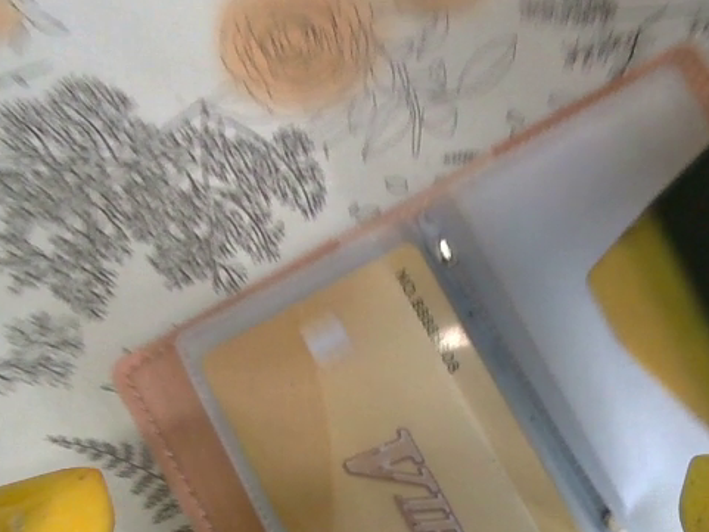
1. Say how far the spot at pixel <375, 235> is from the spot at pixel <507, 90>. (in centimeters) Return JSON.
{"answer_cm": 5.1}
2. Tell me how far into the scene the spot at pixel <507, 90> sits, measured from the camera. (in centimeters) Return JSON.
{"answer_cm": 14.5}
3. Tell me the distance from the camera to the spot at pixel <257, 18>. (in centimeters) Return JSON.
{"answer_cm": 15.1}
4. In this photo, does the spot at pixel <158, 457> lie less than 8 centimetres from the point the shot was taken from? Return JSON.
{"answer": false}
